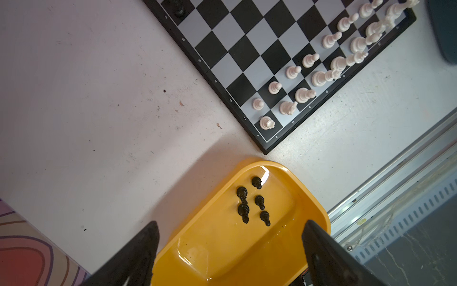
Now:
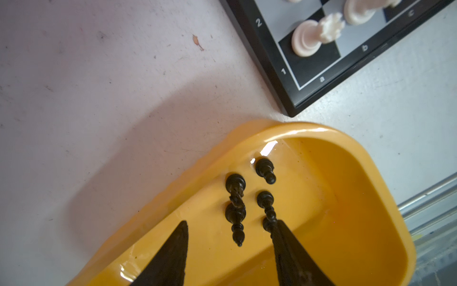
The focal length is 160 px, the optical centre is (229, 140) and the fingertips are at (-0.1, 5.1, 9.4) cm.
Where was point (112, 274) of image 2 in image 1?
[173, 256]
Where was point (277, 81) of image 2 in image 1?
[256, 140]
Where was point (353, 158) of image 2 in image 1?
[291, 178]
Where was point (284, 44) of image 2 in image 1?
[256, 125]
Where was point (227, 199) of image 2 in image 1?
[238, 201]
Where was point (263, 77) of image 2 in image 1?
[249, 137]
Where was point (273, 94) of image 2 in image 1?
[256, 145]
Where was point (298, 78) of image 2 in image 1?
[265, 138]
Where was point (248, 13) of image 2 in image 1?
[239, 115]
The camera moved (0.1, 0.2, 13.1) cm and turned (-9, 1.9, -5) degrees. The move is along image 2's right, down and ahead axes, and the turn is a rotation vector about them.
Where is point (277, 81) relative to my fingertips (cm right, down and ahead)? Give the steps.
In image 1: (256, 140)
Lens distortion: small, but non-square pixels can throw off triangulation
Depth ≈ 10.9 cm
Right of the camera ≈ 3.3 cm
Down from the camera ≈ -3.8 cm
From the fingertips = (right, down, depth) - fingertips = (3.3, -3.8, 10.9) - (-0.1, 5.1, 9.4) = (3.4, -8.9, 1.5) cm
Between the fingers? no
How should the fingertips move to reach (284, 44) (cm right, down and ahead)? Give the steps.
In image 1: (256, 125)
Lens distortion: small
Corrected for the turn = (256, 125) rotated by (9, -1.9, 5) degrees = (254, 101)
Parallax in y = 101 - 44 = 57 px
Pixels from centre = 101 - 140 = -39 px
Depth = (focal length · move down - pixels from centre · move ahead) / parallax = (160 · 0.2 - (-39) · 13.1) / 57 = (32 - (-510.9)) / 57 = 542.9 / 57 = 9.5 cm
Right of the camera ≈ 3.2 cm
Down from the camera ≈ -5.3 cm
From the fingertips = (right, down, depth) - fingertips = (3.2, -5.3, 9.5) - (-0.1, 5.1, 9.4) = (3.3, -10.4, 0.1) cm
Between the fingers? no
